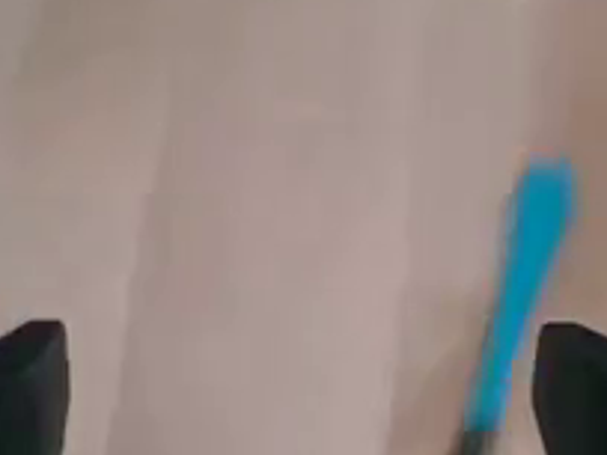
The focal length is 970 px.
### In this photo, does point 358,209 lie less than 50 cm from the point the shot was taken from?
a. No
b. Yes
b

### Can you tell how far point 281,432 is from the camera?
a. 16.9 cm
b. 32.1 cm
b

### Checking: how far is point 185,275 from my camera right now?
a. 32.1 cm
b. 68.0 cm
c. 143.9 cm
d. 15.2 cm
a

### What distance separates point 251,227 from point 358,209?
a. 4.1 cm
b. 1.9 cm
a

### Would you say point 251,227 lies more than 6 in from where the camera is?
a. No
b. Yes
b

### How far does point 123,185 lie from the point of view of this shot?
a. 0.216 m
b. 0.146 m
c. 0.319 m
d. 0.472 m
c

